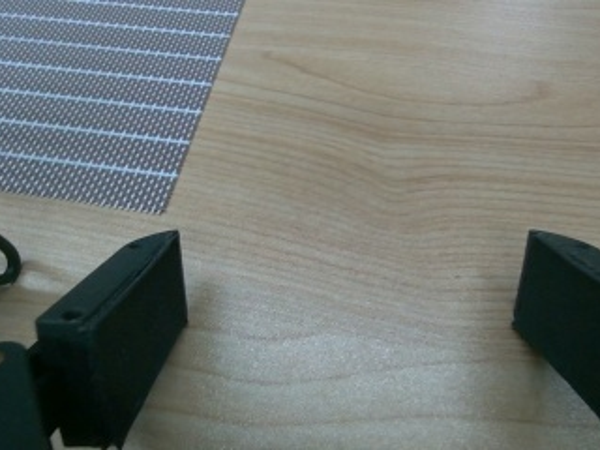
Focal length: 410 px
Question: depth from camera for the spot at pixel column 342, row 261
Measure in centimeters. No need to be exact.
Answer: roughly 11 centimeters

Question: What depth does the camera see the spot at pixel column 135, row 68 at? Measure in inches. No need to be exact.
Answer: roughly 6 inches

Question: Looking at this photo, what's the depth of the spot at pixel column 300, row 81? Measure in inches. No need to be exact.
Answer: roughly 5 inches

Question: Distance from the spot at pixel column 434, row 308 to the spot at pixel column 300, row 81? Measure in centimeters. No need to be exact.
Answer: roughly 9 centimeters

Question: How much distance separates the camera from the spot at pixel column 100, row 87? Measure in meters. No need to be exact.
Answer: roughly 0.14 meters

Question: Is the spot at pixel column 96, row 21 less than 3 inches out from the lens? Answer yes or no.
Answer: no

